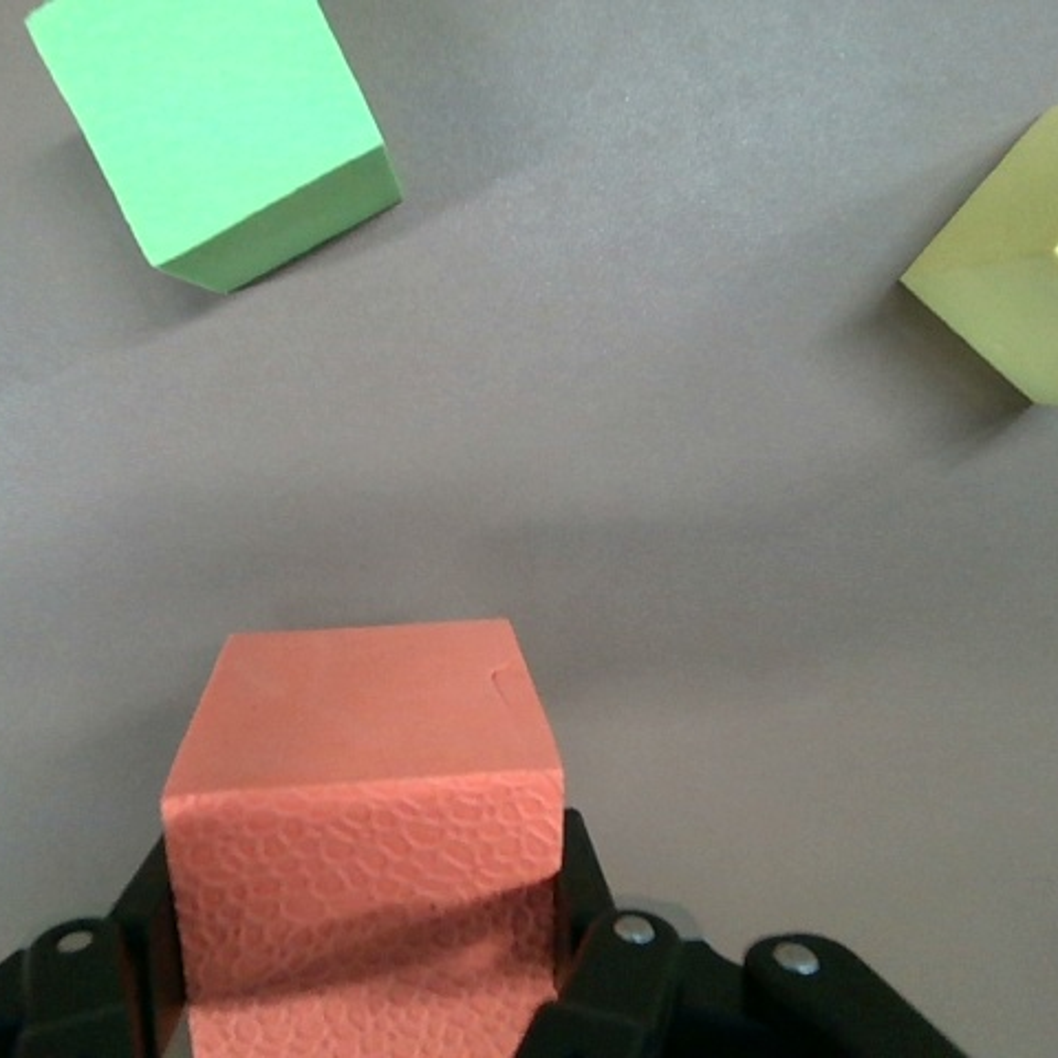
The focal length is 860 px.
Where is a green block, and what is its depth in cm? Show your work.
Position in the image: (225, 122)
Opposite edges: (101, 166), (336, 45)
Size in the image = sqrt((336 - 101)^2 + (166 - 45)^2) = 264 px
Physical size: about 5.8 cm
Distance from the camera = focal length * physical size / size in the image = 860 * 5.8 / 264 = 18.9 cm
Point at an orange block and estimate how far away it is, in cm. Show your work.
Position in the image: (364, 799)
Opposite edges: (168, 839), (560, 839)
Size in the image = 560 - 168 = 392 px
Physical size: about 5.6 cm
Distance from the camera = focal length * physical size / size in the image = 860 * 5.6 / 392 = 12.3 cm
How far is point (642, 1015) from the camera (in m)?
0.092
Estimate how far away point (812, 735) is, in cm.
27.8
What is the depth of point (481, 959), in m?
0.126
